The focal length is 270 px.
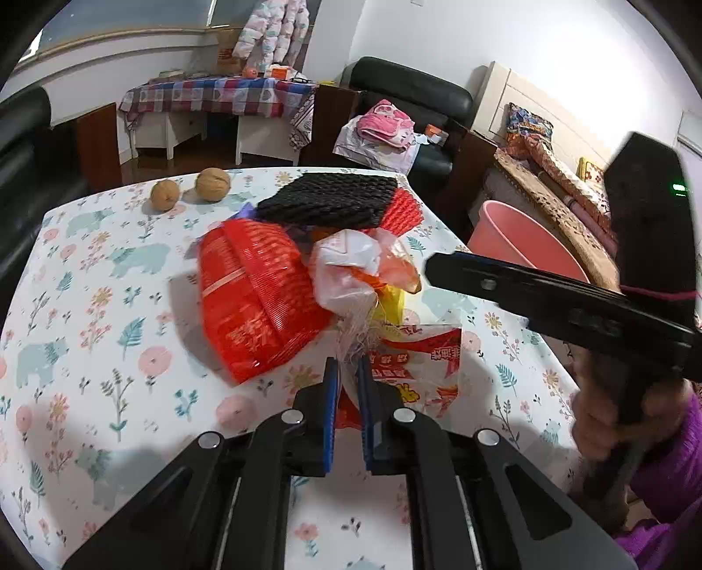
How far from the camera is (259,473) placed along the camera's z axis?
0.176 ft

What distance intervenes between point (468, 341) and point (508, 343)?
0.049m

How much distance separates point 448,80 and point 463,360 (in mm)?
2030

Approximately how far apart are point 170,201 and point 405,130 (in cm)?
126.4

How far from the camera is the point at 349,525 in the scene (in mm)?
103

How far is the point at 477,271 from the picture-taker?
4.91 inches

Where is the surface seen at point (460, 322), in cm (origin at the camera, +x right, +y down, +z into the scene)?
(9.8, 2.1, 22.4)

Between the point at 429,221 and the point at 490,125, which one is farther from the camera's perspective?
the point at 490,125

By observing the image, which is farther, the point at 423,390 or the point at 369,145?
the point at 369,145

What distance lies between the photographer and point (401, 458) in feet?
0.216

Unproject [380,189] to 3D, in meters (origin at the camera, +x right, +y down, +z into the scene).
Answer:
(0.026, -0.090, 0.211)

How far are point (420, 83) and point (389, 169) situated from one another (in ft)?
2.657

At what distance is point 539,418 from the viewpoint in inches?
6.62

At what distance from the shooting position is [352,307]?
15.1 cm

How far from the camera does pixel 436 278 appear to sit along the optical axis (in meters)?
0.144

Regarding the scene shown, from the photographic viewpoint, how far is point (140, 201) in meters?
0.222

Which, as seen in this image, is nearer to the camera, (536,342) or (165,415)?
(165,415)
